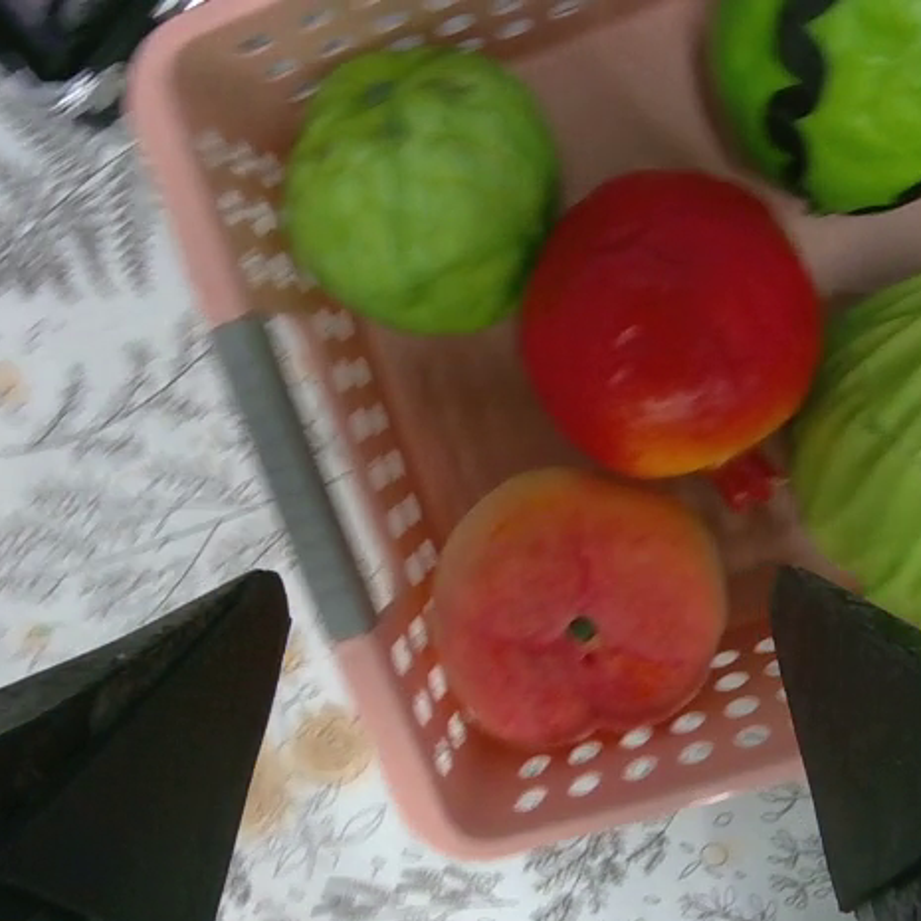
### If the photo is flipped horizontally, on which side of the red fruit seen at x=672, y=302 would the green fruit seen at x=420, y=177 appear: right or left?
right

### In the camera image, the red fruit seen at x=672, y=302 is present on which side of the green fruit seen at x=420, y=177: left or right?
right

